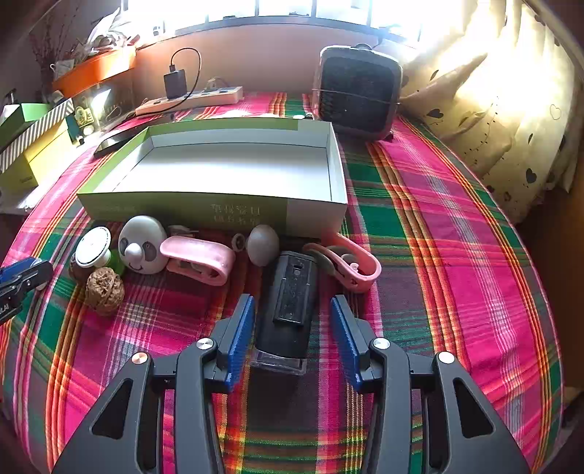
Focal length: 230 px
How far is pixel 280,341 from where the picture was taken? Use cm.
Maybe 10.3 cm.
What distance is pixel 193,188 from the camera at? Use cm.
Its depth is about 19.4 cm.
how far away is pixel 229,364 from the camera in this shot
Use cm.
Pixel 229,364 sits about 6.9 cm away.
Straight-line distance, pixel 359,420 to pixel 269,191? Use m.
approx 0.184 m
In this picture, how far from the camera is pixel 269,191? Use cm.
Roughly 19.3 cm.
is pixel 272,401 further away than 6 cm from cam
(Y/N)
Y
